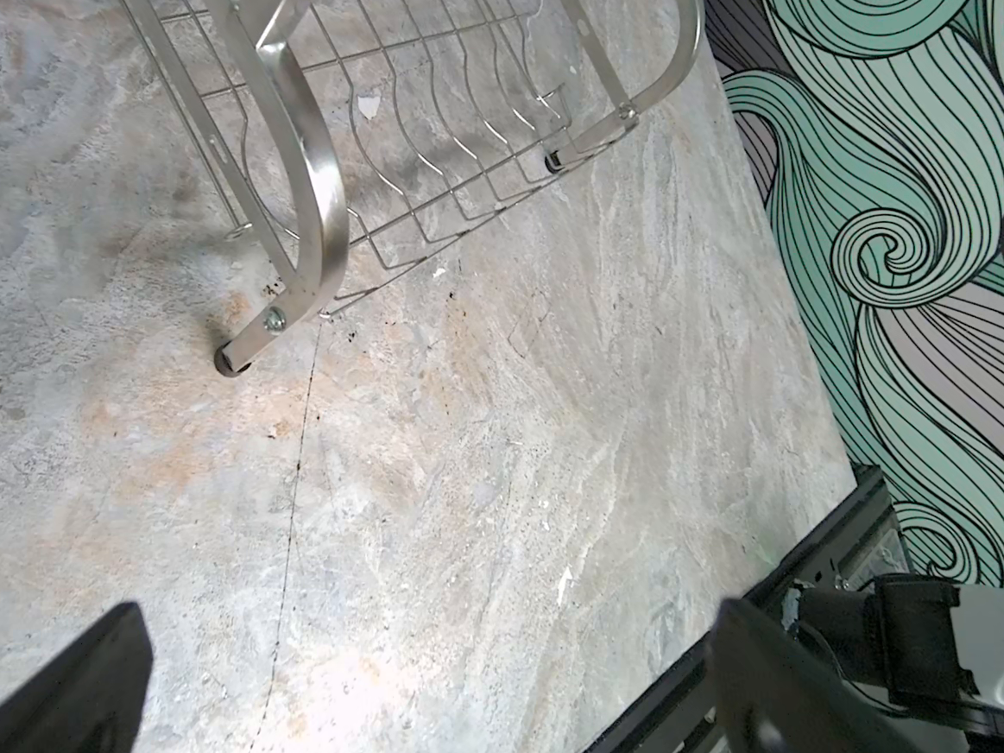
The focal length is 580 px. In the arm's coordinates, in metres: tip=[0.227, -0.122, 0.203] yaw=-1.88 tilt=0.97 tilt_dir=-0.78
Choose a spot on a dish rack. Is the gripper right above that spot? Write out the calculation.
Dish rack: pixel (340, 55)
Where the gripper would land: (166, 570)
Gap right in the picture: about 0.064 m
Gap up in the picture: about 0.282 m
Picture right, in the arm's axes = (cos(yaw), sin(yaw)) = (cos(-1.88), sin(-1.88)) = (-0.304, -0.953)
Picture up, in the arm's axes = (-sin(yaw), cos(yaw)) = (0.953, -0.304)
Move = gap right * picture right + gap up * picture up = 0.064 * (-0.304, -0.953) + 0.282 * (0.953, -0.304) = (0.249, -0.147) m
Target = tip + move = (0.227, -0.122) + (0.249, -0.147) = (0.476, -0.269) m
Distance to move = sqrt(0.249^2 + (-0.147)^2) = 0.289 m
Lined up (within 0.02 m)? 0.289 >= 0.02, so no
